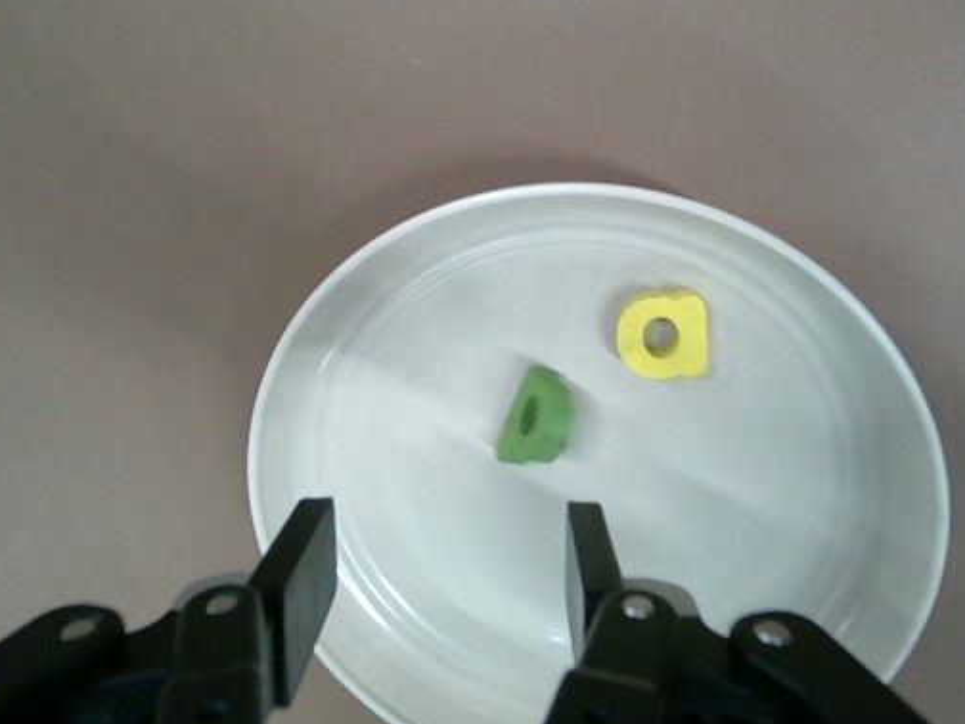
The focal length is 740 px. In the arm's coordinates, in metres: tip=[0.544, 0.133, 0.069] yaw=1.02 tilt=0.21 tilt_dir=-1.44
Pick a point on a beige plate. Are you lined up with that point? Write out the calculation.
Beige plate: pixel (841, 443)
Spot straight below the gripper: (500, 413)
Error right in the picture ≈ 0.098 m
Error up in the picture ≈ -0.002 m
Picture right, in the arm's axes = (cos(yaw), sin(yaw)) = (cos(1.02), sin(1.02)) = (0.523, 0.852)
Picture up, in the arm's axes = (-sin(yaw), cos(yaw)) = (-0.852, 0.523)
Move = error right × picture right + error up × picture up = 0.098 × (0.523, 0.852) + (-0.002) × (-0.852, 0.523) = (0.053, 0.082) m
New position = tip + move = (0.544, 0.133) + (0.053, 0.082) = (0.597, 0.215) m
Length of the move = √(0.053² + 0.082²) = 0.098 m
Lined up (within 0.02 m)? 0.098 ≥ 0.02, so no
